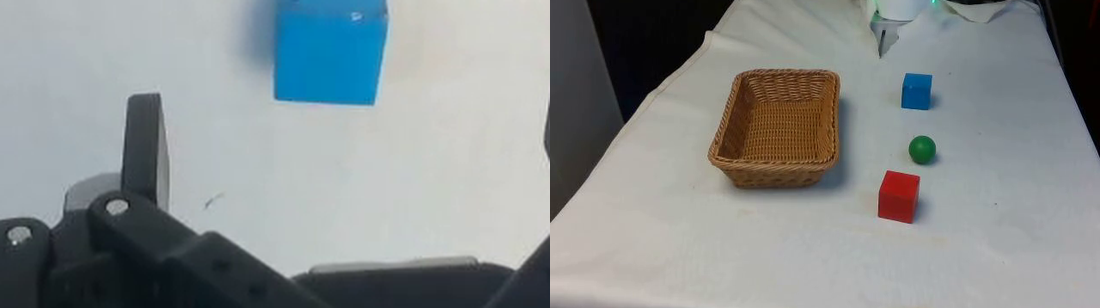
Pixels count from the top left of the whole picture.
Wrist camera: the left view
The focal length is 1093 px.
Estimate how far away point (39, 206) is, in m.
0.66
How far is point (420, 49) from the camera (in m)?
0.57
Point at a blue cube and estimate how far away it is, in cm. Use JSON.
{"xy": [328, 33], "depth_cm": 51.0}
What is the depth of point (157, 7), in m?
0.56
